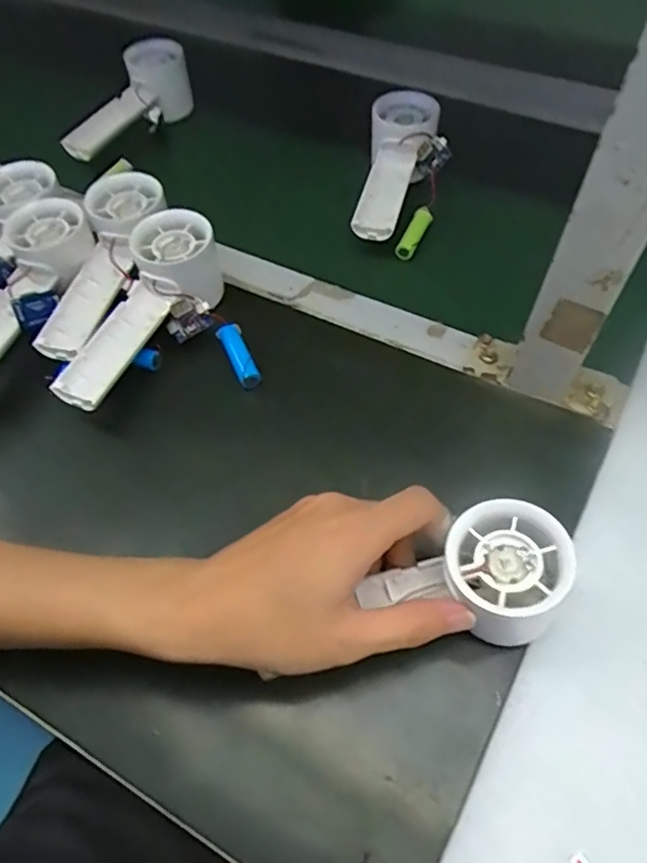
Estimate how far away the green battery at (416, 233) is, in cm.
48.4
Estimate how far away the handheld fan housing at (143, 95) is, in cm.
59.1
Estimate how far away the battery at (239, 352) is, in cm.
40.4
